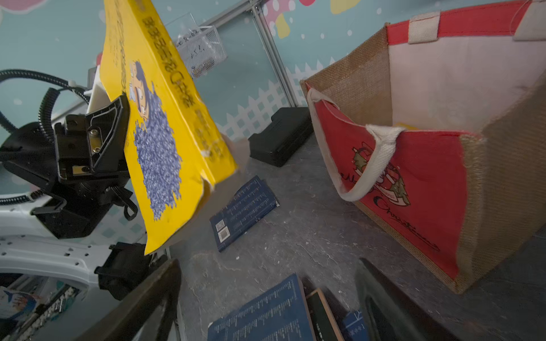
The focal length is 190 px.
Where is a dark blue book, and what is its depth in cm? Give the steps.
Position in the image: (253, 203)
Endpoints: (213, 233), (269, 189)
Size in pixels = √((269 − 213)² + (233 − 189)²) = 71 px
True size ≈ 19.1 cm
Depth = focal length × true size ÷ size in pixels = 190 × 19.1 ÷ 71 = 51.1 cm
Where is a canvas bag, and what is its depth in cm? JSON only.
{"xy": [448, 181], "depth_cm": 16.3}
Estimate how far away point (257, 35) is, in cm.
77.2
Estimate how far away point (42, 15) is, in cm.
47.2
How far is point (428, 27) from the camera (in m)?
0.285
